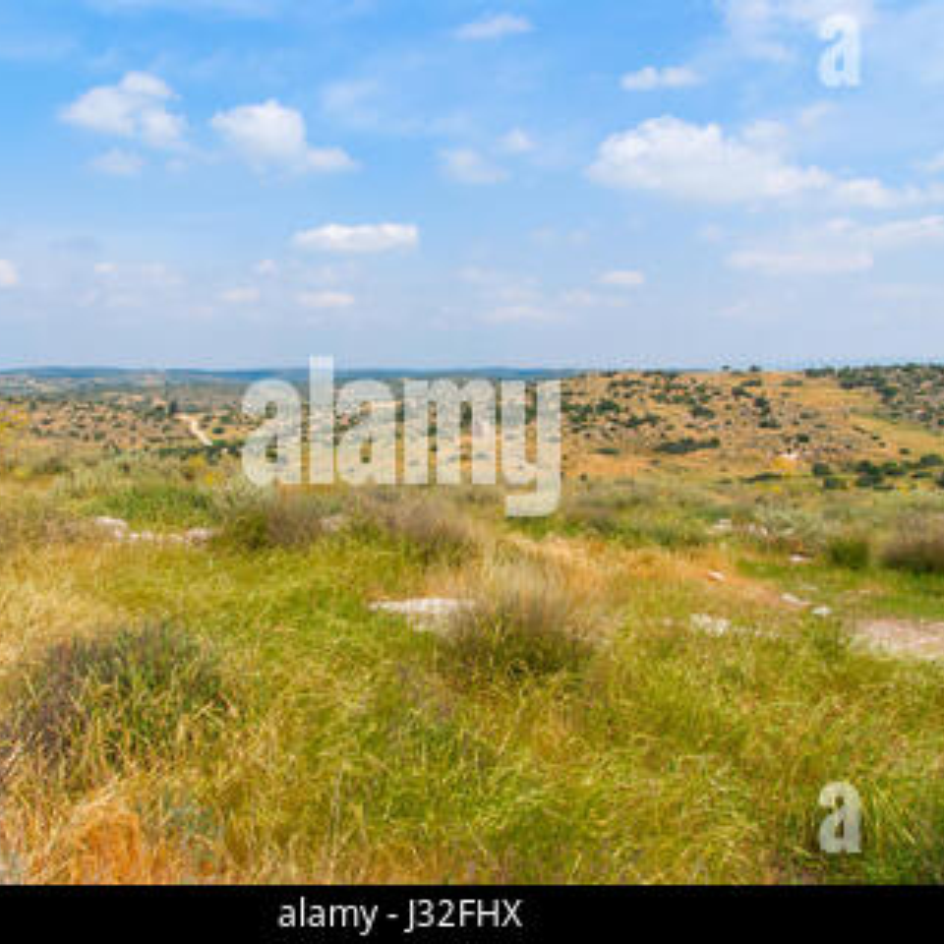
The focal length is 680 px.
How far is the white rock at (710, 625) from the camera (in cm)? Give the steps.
Endpoints: (690, 621), (731, 630)
True size ≈ 33.2 cm
Apparent size = √((731 − 690)² + (630 − 621)²) = 42 px
Distance from the camera = focal length × true size / apparent size = 680 × 33.2 / 42 = 537.5 cm
